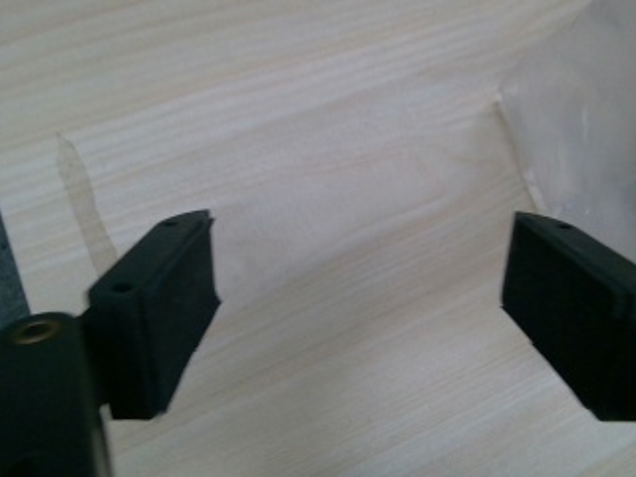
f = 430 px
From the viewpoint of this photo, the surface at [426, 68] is 20.7 cm away.
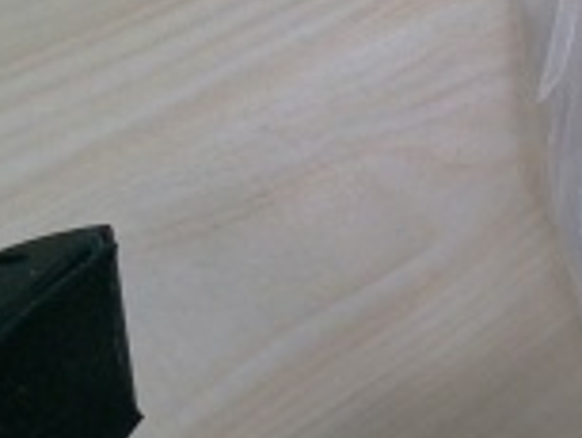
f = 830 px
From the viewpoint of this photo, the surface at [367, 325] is 18.0 cm away.
